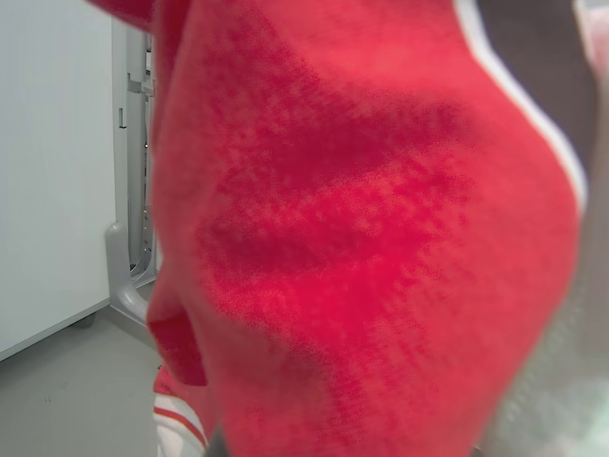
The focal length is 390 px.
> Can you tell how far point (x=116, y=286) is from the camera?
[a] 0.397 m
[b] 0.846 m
b
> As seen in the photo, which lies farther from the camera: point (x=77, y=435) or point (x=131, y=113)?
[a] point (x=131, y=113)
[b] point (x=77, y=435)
a
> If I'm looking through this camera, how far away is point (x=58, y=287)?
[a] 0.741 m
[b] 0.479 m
a
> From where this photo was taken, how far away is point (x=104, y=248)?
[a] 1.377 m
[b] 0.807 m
b
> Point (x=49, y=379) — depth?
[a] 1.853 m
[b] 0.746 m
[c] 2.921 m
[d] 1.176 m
b
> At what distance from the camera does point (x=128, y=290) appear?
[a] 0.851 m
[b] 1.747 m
a
